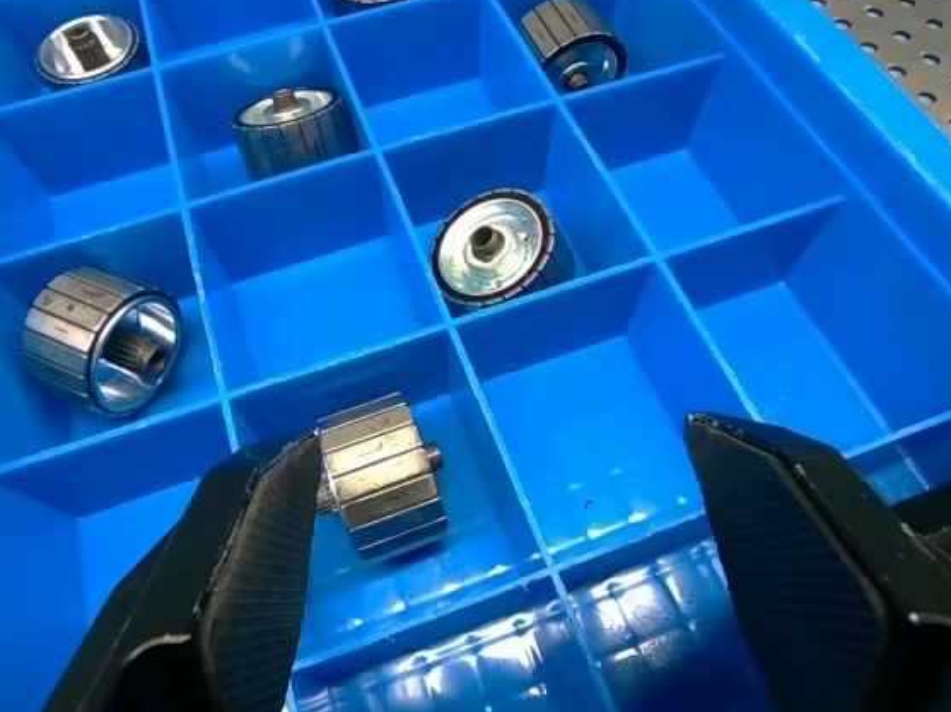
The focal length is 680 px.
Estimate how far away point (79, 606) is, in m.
0.150
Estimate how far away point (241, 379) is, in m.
0.164
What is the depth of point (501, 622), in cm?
14.6
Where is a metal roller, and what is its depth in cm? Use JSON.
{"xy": [101, 337], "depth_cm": 15.5}
